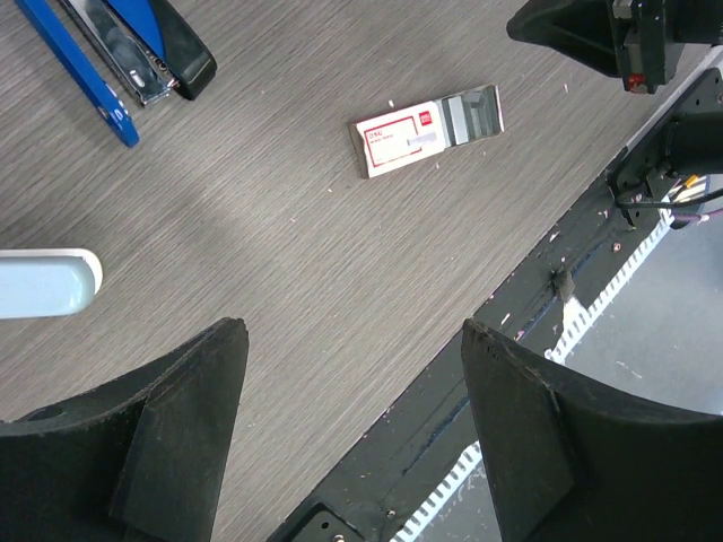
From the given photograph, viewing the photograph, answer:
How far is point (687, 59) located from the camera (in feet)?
1.554

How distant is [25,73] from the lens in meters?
0.232

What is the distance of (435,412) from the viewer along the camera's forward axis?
398mm

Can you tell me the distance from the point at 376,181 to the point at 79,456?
29.4 cm

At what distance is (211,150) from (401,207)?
145 millimetres

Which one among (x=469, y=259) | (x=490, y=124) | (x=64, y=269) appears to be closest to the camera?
(x=64, y=269)

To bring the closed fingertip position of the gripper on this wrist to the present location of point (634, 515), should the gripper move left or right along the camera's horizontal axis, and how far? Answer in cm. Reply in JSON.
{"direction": "right", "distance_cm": 4.1}

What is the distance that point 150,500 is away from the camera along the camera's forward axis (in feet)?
0.262

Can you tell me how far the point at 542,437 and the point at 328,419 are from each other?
0.935 feet

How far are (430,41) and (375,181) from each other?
11.5 cm

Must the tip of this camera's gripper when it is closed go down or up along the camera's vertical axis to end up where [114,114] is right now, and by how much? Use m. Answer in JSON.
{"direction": "up", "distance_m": 0.099}

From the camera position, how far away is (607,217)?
0.458 metres

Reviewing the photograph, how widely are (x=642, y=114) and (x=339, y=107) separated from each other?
0.344 metres

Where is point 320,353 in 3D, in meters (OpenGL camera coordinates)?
(-0.032, -0.061, -0.337)

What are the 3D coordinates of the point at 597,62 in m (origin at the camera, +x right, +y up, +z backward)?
(0.137, 0.123, -0.257)

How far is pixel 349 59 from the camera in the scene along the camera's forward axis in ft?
1.012

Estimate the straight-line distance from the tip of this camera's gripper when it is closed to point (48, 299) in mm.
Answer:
160

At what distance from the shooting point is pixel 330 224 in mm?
323

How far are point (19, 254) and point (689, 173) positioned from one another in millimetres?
584

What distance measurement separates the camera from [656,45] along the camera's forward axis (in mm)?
193

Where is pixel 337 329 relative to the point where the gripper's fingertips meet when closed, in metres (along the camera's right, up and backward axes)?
(-0.016, -0.024, -0.191)

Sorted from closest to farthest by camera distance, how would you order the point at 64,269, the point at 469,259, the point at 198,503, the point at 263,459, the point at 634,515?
the point at 634,515, the point at 198,503, the point at 64,269, the point at 263,459, the point at 469,259

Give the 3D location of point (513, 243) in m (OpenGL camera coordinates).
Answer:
(0.138, 0.028, -0.406)

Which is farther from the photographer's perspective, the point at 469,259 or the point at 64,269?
the point at 469,259

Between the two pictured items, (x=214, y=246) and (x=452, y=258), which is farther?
(x=452, y=258)

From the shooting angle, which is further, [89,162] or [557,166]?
[557,166]

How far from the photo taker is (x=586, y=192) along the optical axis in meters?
0.439
